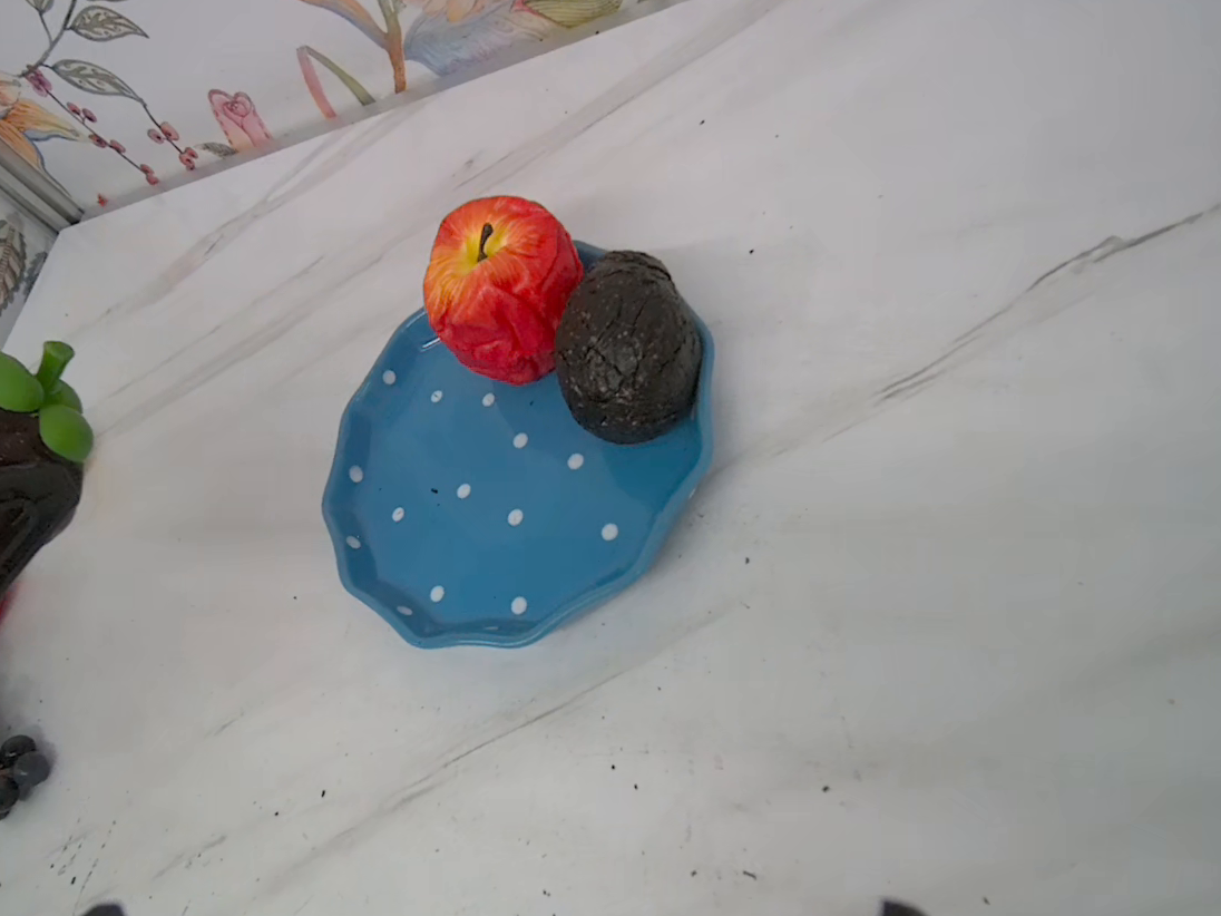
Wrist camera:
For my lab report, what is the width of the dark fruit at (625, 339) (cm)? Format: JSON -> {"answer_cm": 5.6}
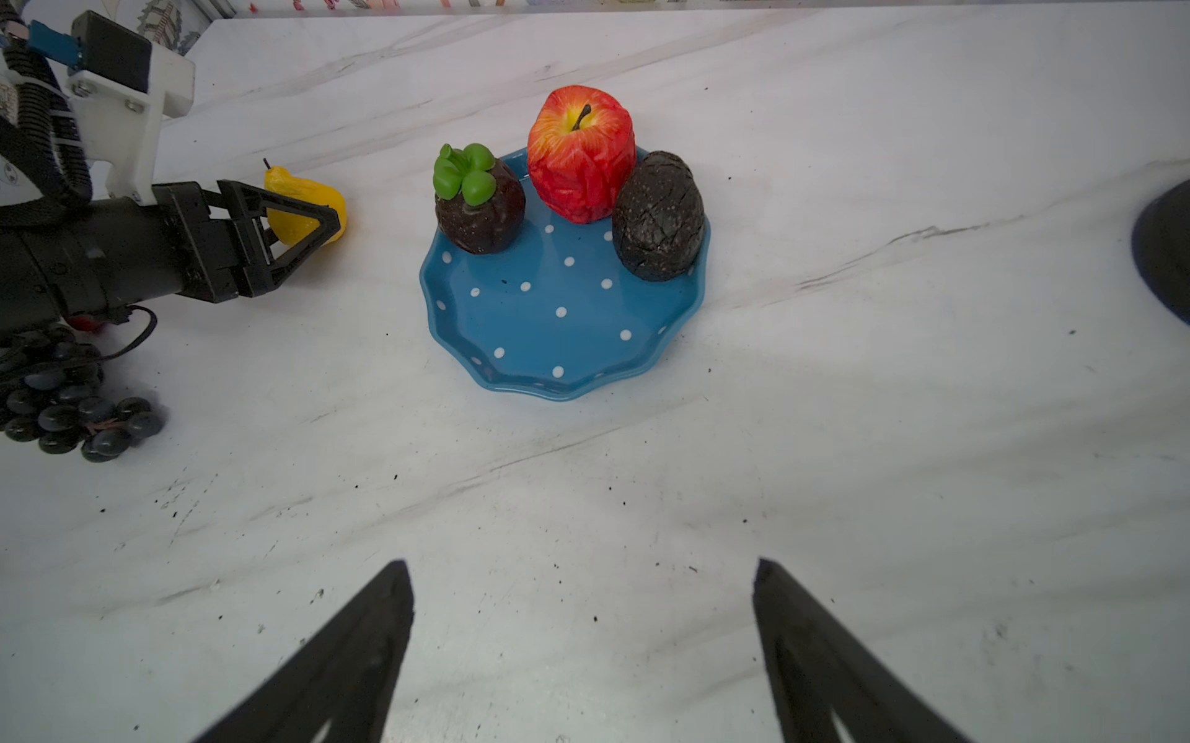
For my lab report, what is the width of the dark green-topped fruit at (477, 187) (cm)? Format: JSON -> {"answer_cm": 5.8}
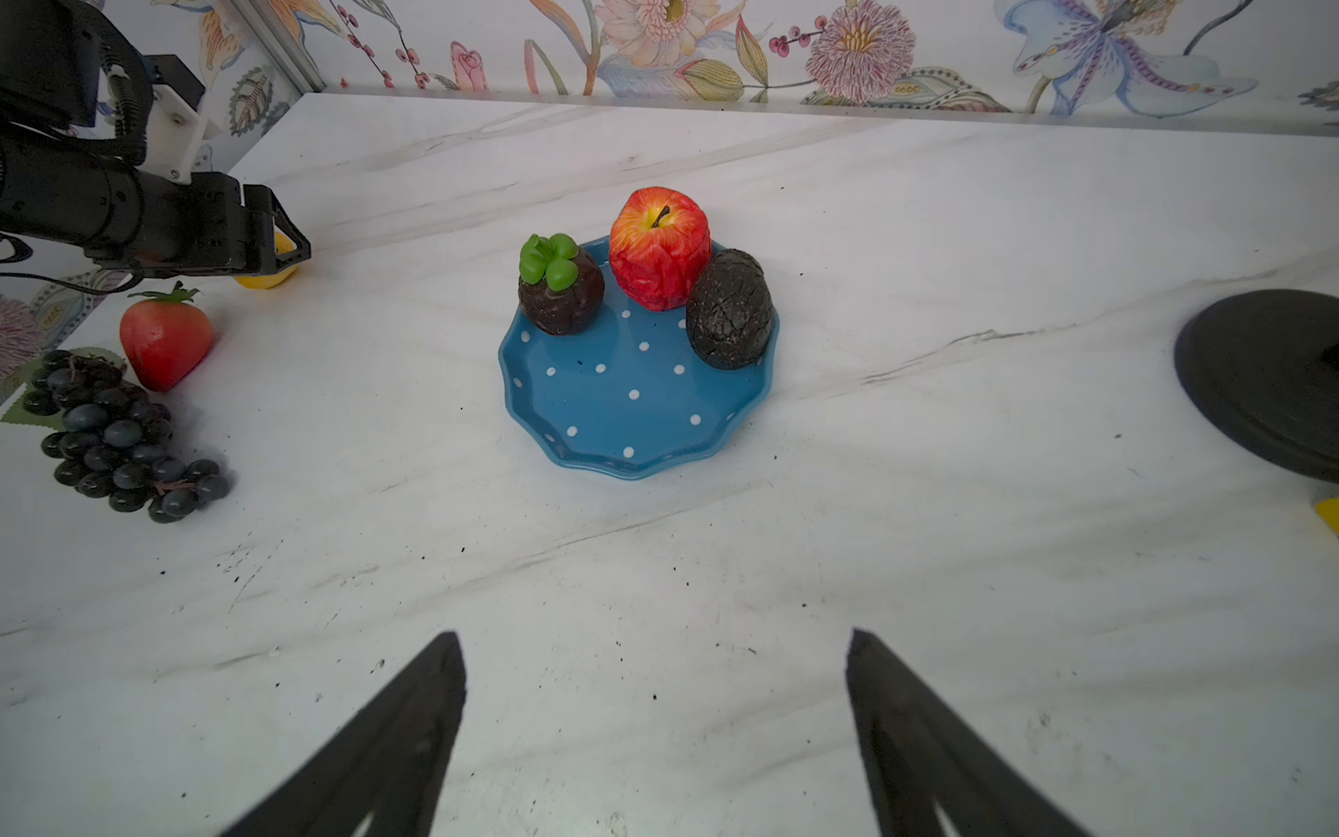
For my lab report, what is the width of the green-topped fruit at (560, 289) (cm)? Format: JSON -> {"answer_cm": 5.8}
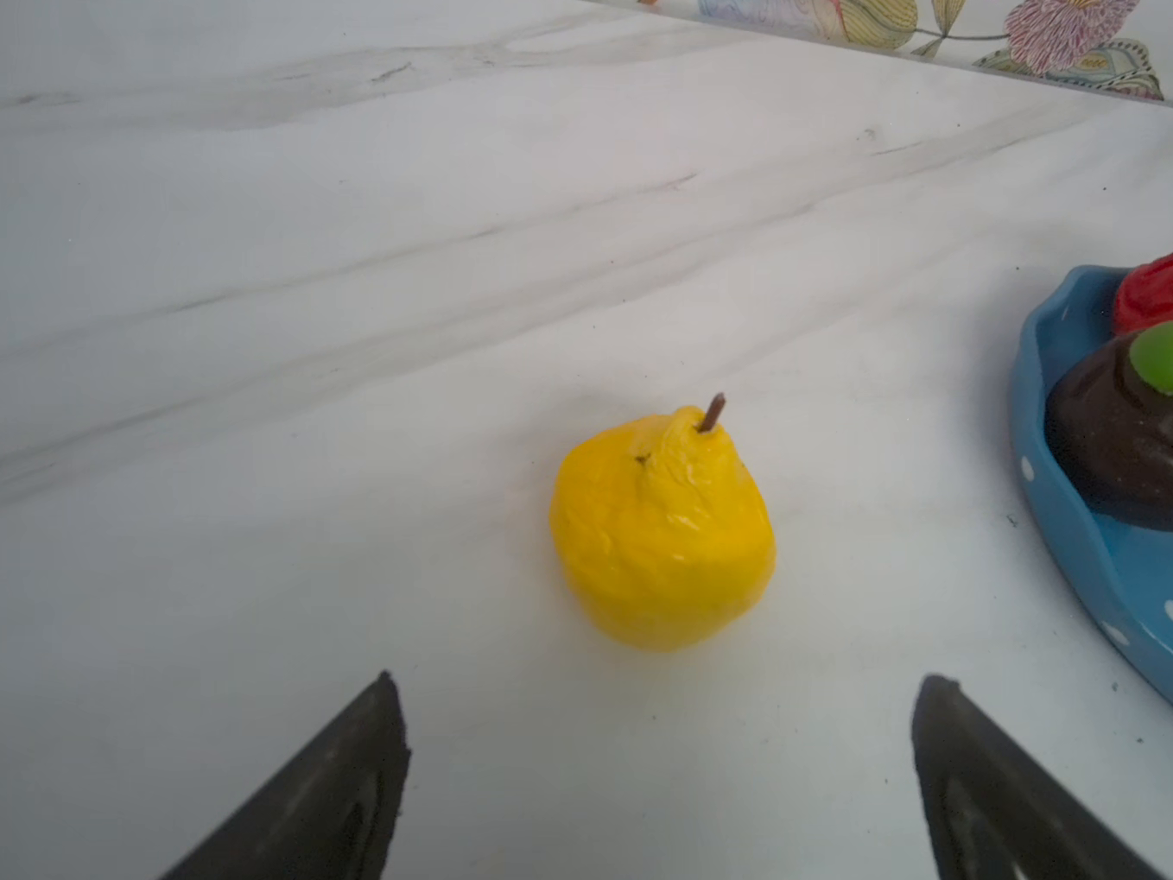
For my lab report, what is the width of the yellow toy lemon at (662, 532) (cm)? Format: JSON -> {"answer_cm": 4.7}
